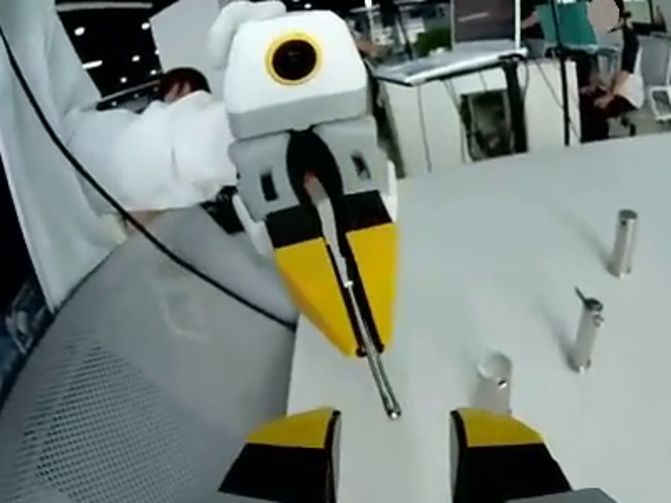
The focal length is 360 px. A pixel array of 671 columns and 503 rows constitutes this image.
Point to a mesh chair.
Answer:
(139, 416)

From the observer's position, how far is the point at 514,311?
0.278m

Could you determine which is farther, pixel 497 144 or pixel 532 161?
pixel 497 144

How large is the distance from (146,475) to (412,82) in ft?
2.172

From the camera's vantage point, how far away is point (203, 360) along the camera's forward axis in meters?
0.276

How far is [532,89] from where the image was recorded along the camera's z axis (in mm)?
1708

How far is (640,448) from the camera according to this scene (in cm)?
13.5

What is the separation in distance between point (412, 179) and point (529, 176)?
0.641ft

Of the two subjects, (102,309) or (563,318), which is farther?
(563,318)

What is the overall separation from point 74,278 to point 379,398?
9.92 inches

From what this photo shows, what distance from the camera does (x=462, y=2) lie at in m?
0.702

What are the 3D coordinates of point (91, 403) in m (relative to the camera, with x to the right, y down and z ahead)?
(-0.167, 0.099, 0.181)

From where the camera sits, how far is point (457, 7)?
73.7 centimetres

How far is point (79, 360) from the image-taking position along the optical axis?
19.1 centimetres

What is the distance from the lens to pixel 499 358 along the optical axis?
174 mm

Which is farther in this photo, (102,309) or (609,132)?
(609,132)

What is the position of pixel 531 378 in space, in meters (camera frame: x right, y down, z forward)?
(0.140, 0.093, 0.219)

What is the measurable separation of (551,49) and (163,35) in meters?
4.771
